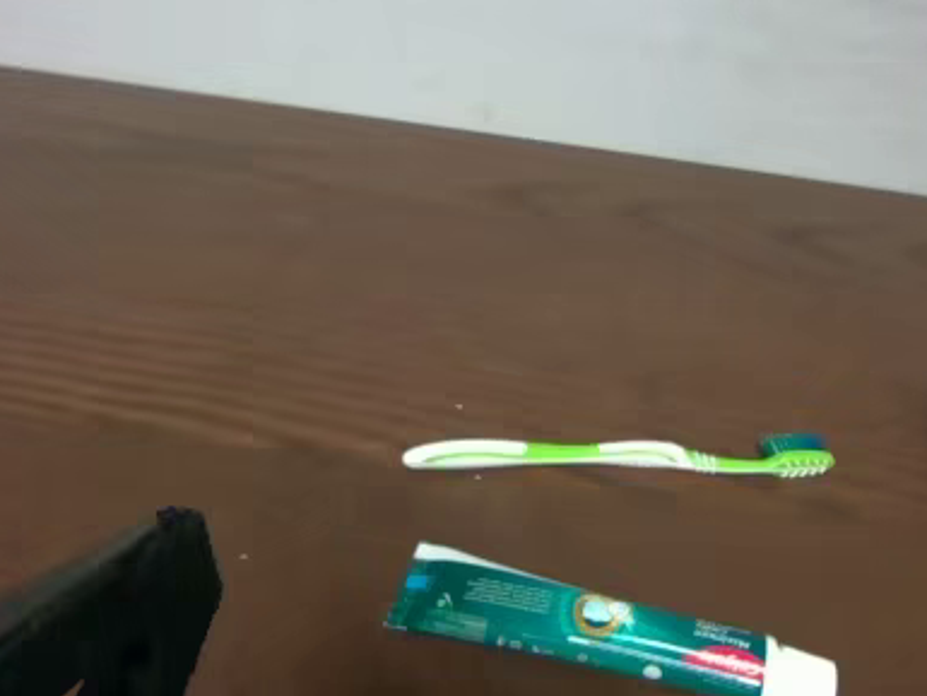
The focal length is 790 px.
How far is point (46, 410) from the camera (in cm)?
31.6
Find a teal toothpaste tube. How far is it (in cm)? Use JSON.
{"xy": [610, 622], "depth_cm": 25.2}
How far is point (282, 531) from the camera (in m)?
0.28
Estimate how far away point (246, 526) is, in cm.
28.4
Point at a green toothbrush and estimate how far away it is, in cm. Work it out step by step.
Location: (629, 453)
Endpoints: (403, 456), (834, 456)
Apparent size = 834 - 403 = 431 px
Actual size: about 19.0 cm
Distance = focal length * actual size / apparent size = 790 * 19.0 / 431 = 34.8 cm
